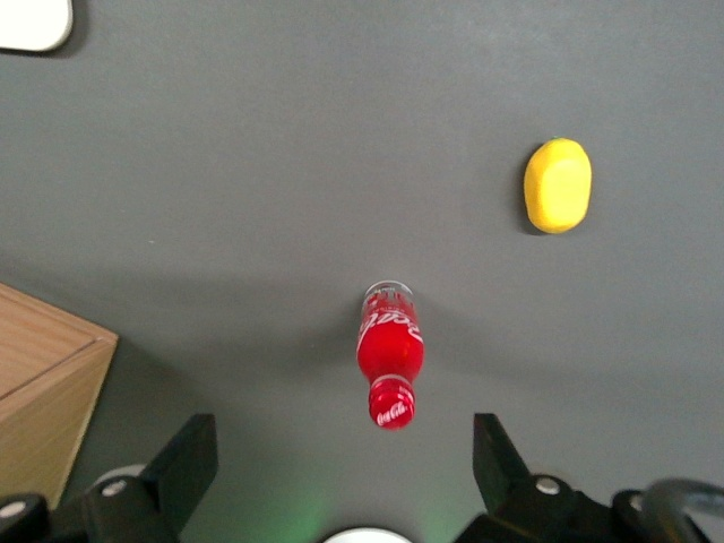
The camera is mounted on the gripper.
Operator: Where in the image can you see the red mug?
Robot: Can't see any red mug
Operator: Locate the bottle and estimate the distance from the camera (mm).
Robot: (x=390, y=354), 300mm
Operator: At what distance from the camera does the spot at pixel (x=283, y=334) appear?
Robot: 448mm
